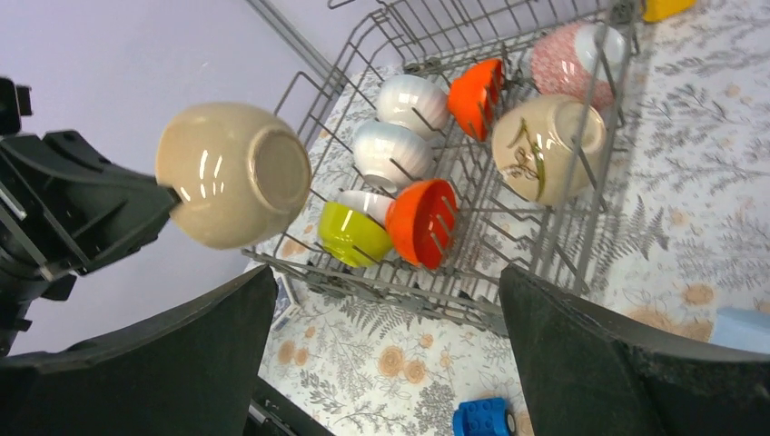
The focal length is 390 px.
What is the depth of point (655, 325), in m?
0.36
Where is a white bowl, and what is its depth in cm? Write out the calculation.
Location: (408, 91)
Edges: (380, 90), (448, 119)
Apparent span = √((448 − 380)² + (119 − 90)²) = 74 px
Real span ≈ 10.8 cm
Depth = focal length × real span ÷ apparent span = 390 × 10.8 ÷ 74 = 56.9 cm
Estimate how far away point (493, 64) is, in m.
0.51
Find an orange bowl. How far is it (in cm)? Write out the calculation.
Location: (423, 209)
Edges: (411, 263), (429, 179)
Apparent span = √((429 − 411)² + (263 − 179)²) = 86 px
Real span ≈ 9.8 cm
Depth = focal length × real span ÷ apparent span = 390 × 9.8 ÷ 86 = 44.4 cm
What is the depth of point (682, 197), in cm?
39.8
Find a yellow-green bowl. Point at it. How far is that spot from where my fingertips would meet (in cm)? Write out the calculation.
Where the fingertips would meet: pixel (386, 271), depth ≈ 14.9 cm
Yellow-green bowl: pixel (349, 232), depth ≈ 49.5 cm
Ahead = object depth − fingertip depth = 49.5 − 14.9 = 34.6 cm
Right of the fingertips ≈ -4.9 cm
Down from the fingertips ≈ -0.6 cm
Distance = √(ahead² + right² + down²) = √(34.6² + (-4.9)² + (-0.6)²) = 35.0 cm
